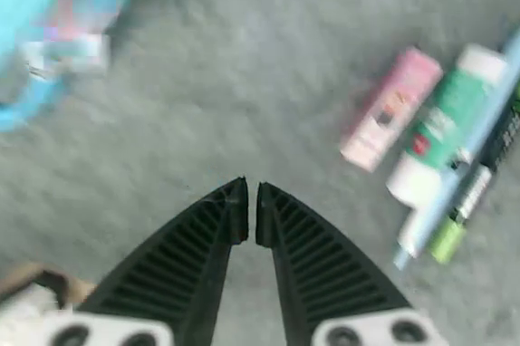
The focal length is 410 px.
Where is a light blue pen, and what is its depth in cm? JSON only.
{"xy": [495, 106], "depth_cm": 20.4}
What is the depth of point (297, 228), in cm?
11.0
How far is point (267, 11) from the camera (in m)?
0.19
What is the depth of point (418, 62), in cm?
18.9
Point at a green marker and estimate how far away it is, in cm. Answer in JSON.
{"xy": [515, 120], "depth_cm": 21.3}
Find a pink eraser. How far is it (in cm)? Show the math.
Position in the image: (389, 106)
Edge pixels: (352, 163), (427, 55)
Span in pixels = √((427 − 352)² + (163 − 55)²) = 131 px
True span ≈ 6.1 cm
Depth = focal length × true span ÷ span in pixels = 410 × 6.1 ÷ 131 = 19.1 cm
